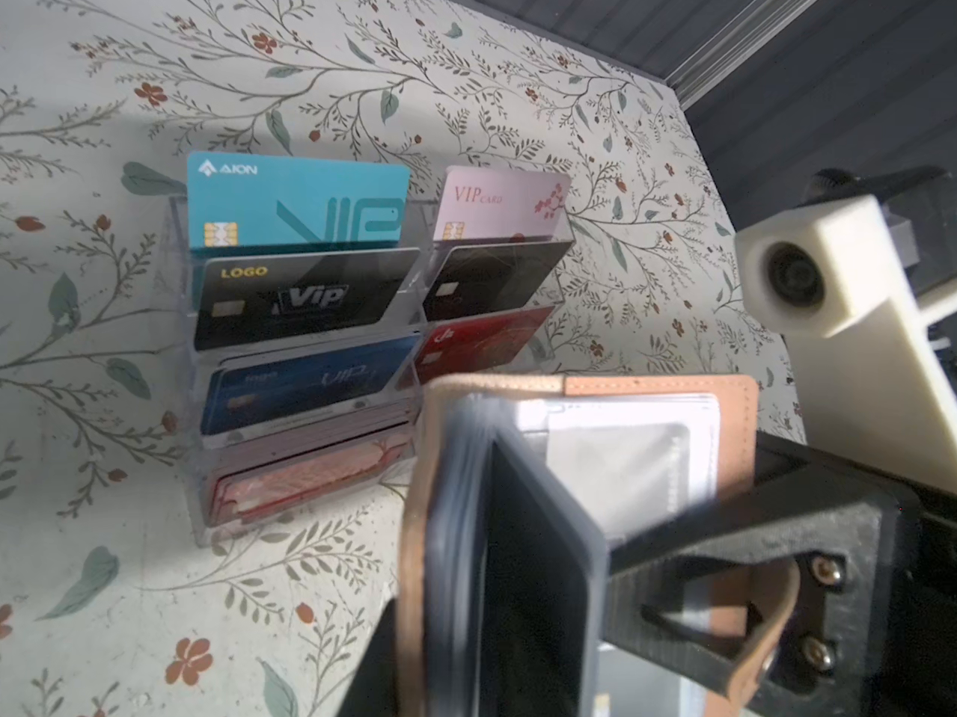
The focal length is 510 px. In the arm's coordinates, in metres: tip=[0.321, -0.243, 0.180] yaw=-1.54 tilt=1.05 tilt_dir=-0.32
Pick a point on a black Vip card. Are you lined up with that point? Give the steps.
Black Vip card: pixel (278, 295)
Going straight down, the gripper lands at: (446, 627)
Error right in the image: about -0.025 m
Error up in the image: about 0.106 m
Image right, in the arm's axes = (cos(yaw), sin(yaw)) = (cos(-1.54), sin(-1.54)) = (0.031, -1.000)
Image up, in the arm's axes = (-sin(yaw), cos(yaw)) = (1.000, 0.031)
Move = error right * image right + error up * image up = -0.025 * (0.031, -1.000) + 0.106 * (1.000, 0.031) = (0.105, 0.028) m
Target = tip + move = (0.321, -0.243) + (0.105, 0.028) = (0.426, -0.215) m
Length of the move = sqrt(0.105^2 + 0.028^2) = 0.109 m
Lined up (within 0.02 m)? 0.109 >= 0.02, so no
